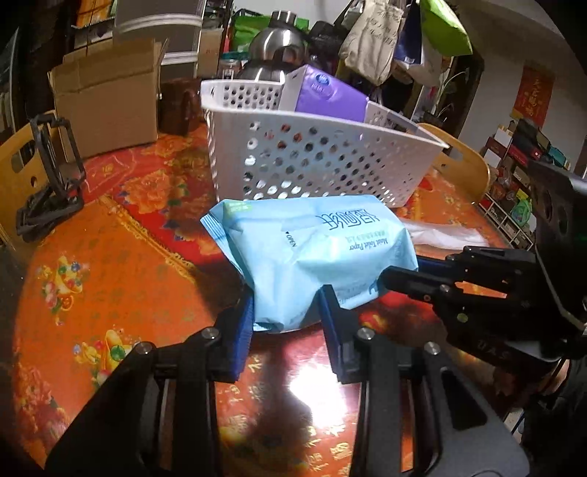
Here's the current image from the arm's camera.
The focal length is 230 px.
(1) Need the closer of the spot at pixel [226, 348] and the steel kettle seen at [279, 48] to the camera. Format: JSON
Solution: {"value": "spot at pixel [226, 348]"}
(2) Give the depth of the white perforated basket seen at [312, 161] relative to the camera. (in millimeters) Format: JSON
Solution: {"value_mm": 192}
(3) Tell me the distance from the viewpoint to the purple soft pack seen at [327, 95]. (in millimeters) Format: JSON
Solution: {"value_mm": 269}
